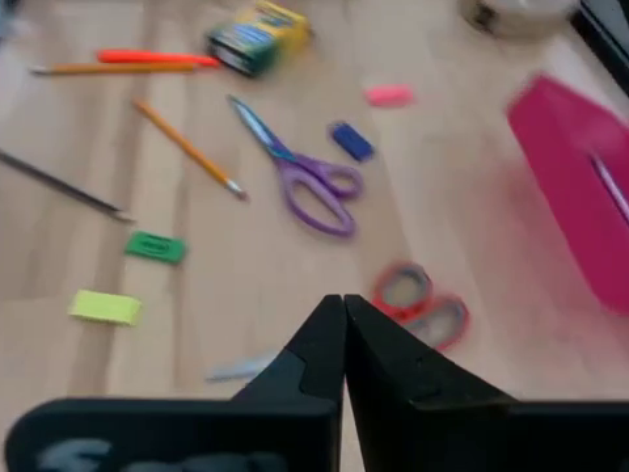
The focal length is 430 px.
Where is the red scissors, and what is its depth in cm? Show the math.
Location: (433, 315)
Endpoints: (382, 274), (461, 333)
Apparent span = √((461 − 382)² + (333 − 274)²) = 99 px
Actual span ≈ 7.3 cm
Depth = focal length × actual span ÷ apparent span = 430 × 7.3 ÷ 99 = 31.7 cm
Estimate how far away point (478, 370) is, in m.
0.302
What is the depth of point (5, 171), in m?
0.389
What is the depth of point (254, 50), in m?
0.458
